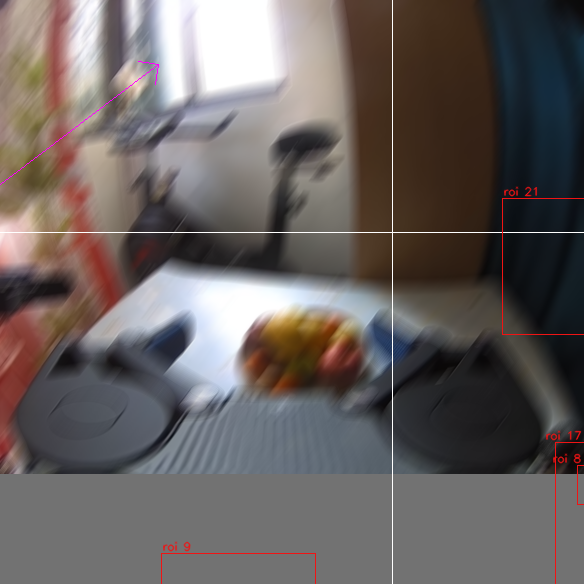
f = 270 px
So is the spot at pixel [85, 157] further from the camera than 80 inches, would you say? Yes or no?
No
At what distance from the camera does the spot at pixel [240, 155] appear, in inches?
About 46 inches
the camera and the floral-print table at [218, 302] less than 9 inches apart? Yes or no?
No
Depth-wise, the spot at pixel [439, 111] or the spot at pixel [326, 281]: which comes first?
The spot at pixel [439, 111]
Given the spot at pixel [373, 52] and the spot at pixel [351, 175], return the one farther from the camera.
The spot at pixel [351, 175]
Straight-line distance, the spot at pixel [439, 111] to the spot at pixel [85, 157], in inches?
About 55 inches
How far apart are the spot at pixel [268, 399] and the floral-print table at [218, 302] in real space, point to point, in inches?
About 21 inches
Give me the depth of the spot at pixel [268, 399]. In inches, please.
About 2 inches
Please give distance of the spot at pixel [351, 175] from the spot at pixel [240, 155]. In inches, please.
About 19 inches
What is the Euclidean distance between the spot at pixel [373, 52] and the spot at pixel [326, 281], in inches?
About 42 inches
